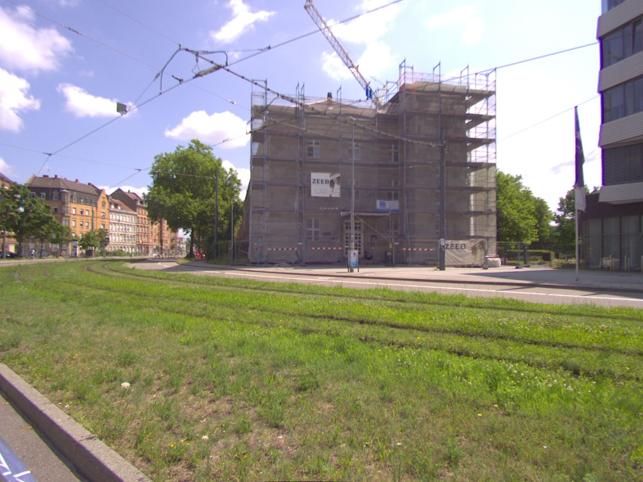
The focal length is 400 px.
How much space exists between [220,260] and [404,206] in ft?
59.7

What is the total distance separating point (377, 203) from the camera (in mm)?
33433

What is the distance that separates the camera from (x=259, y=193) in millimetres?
31248

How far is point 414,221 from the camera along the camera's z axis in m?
34.4

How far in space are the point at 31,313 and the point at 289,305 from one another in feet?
18.2

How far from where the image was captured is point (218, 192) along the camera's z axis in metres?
63.0

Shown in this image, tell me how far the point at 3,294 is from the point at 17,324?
6319mm

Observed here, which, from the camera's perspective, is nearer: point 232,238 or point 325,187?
point 325,187

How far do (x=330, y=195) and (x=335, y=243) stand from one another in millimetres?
4183

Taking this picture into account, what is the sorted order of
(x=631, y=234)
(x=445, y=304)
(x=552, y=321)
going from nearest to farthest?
(x=552, y=321) < (x=445, y=304) < (x=631, y=234)

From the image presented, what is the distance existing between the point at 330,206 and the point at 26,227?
5295cm

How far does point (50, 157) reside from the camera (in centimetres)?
1745

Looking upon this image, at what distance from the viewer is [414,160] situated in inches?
1358

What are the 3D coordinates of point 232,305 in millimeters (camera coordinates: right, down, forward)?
(-2247, 1582, 10024)

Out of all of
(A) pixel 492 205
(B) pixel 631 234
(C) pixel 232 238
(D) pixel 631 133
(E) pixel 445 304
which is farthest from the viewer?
(C) pixel 232 238

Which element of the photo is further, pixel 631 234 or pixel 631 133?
pixel 631 234

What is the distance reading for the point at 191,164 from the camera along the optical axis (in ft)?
182

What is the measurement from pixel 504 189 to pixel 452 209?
1154 inches

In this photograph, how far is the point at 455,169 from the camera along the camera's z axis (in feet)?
115

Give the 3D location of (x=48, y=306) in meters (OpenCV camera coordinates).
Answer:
(-6.50, 1.52, 9.32)

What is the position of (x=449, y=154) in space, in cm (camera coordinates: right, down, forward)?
(1107, -735, 3518)

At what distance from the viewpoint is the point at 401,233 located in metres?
35.5
